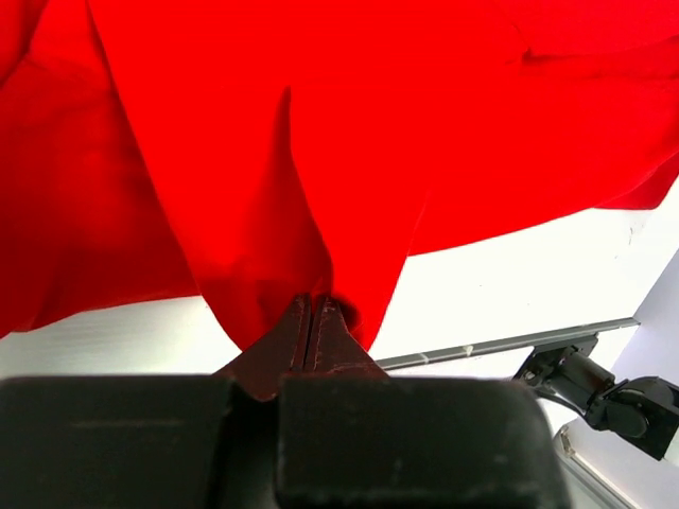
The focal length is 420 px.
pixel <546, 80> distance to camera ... 273 mm
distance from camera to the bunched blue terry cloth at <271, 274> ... not in view
